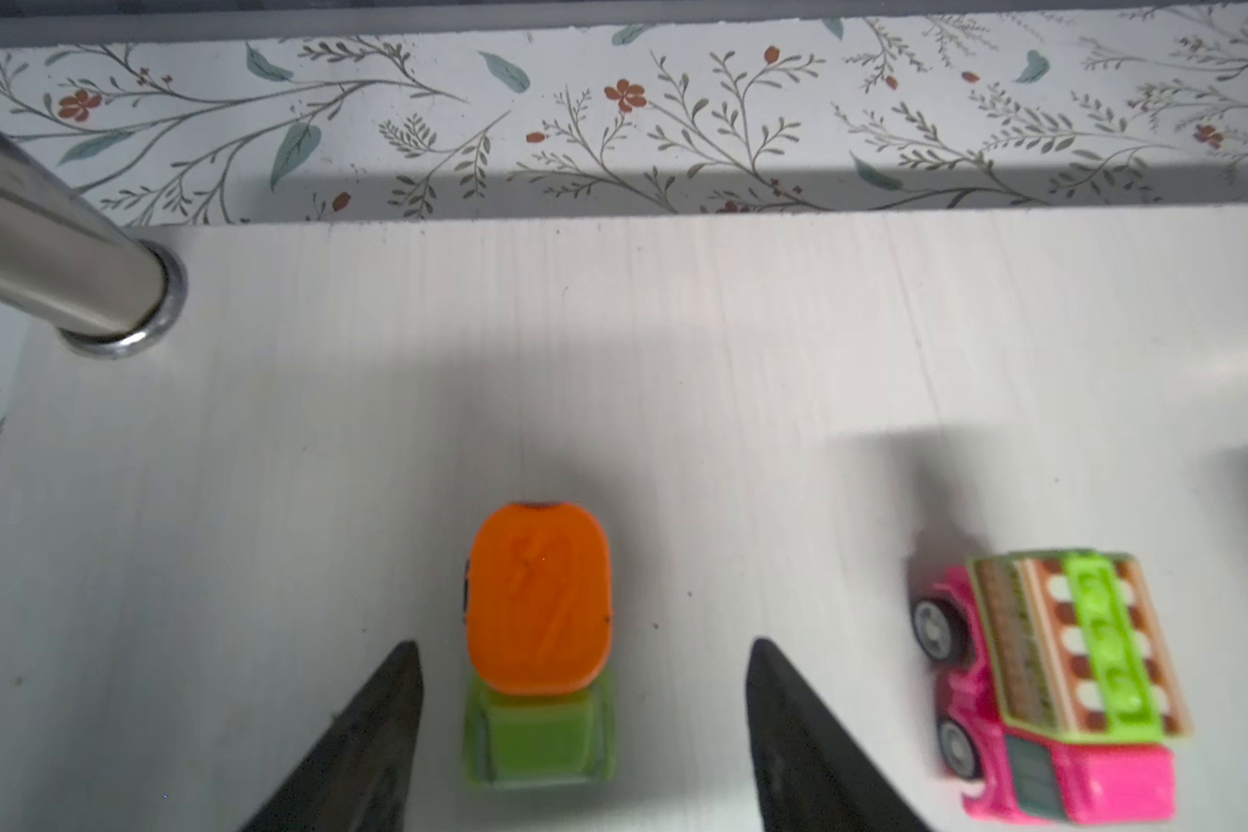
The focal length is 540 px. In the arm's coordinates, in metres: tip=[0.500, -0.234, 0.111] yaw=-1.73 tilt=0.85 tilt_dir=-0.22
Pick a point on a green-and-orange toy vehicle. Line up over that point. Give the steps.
Green-and-orange toy vehicle: at (536, 573)
Spot straight below the gripper: (578, 676)
Error right in the image ≈ -0.008 m
Error up in the image ≈ 0.016 m
Image right, in the arm's axes = (cos(yaw), sin(yaw)) = (cos(-1.73), sin(-1.73)) = (-0.159, -0.987)
Image up, in the arm's axes = (-sin(yaw), cos(yaw)) = (0.987, -0.159)
Move = error right · image right + error up · image up = -0.008 · (-0.159, -0.987) + 0.016 · (0.987, -0.159) = (0.017, 0.005) m
Target = tip + move = (0.500, -0.234) + (0.017, 0.005) = (0.517, -0.229) m
Length of the move = √(0.017² + 0.005²) = 0.018 m
Lined up already (within 0.02 m)? 0.018 < 0.02, so yes
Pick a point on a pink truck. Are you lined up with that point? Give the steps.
Pink truck: at (1060, 706)
Spot straight below the gripper: (578, 676)
Error right in the image ≈ 0.085 m
Error up in the image ≈ -0.006 m
Image right, in the arm's axes = (cos(yaw), sin(yaw)) = (cos(-1.73), sin(-1.73)) = (-0.159, -0.987)
Image up, in the arm's axes = (-sin(yaw), cos(yaw)) = (0.987, -0.159)
Move = error right · image right + error up · image up = 0.085 · (-0.159, -0.987) + (-0.006) · (0.987, -0.159) = (-0.019, -0.083) m
Target = tip + move = (0.500, -0.234) + (-0.019, -0.083) = (0.481, -0.317) m
Length of the move = √((-0.019)² + (-0.083)²) = 0.085 m
Lined up (within 0.02 m)? 0.085 ≥ 0.02, so no
